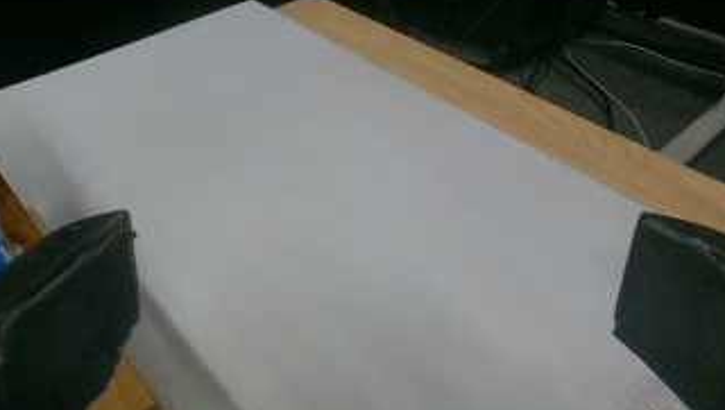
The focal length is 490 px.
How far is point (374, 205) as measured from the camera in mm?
352

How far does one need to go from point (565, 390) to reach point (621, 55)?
1.856 meters

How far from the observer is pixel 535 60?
1743 mm

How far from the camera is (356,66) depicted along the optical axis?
483 millimetres

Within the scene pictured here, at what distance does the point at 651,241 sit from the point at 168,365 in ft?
0.813

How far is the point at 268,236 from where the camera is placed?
327 millimetres

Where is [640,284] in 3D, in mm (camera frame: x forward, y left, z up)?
(83, -45, -13)

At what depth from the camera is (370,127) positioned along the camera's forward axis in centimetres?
41.5

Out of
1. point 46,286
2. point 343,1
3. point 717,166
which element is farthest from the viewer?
point 343,1

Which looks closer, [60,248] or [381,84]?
[60,248]

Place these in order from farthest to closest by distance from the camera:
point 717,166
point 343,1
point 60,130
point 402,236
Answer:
point 343,1, point 717,166, point 60,130, point 402,236

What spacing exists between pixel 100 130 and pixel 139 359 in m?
0.227

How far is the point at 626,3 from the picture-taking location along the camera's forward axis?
79.49 inches

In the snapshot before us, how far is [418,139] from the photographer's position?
406mm

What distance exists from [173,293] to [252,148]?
14.3 cm

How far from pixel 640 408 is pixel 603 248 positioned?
0.107 meters

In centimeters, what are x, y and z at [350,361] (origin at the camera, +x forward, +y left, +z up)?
(26.7, 0.7, -8.5)

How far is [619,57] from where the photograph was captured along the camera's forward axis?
180.1 cm

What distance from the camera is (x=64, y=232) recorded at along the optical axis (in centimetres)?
7.2

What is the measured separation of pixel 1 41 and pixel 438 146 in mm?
790

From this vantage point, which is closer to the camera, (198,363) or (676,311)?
(676,311)

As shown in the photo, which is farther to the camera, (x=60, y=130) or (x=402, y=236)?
(x=60, y=130)

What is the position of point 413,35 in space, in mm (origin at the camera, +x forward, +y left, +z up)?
(1615, -163, 553)
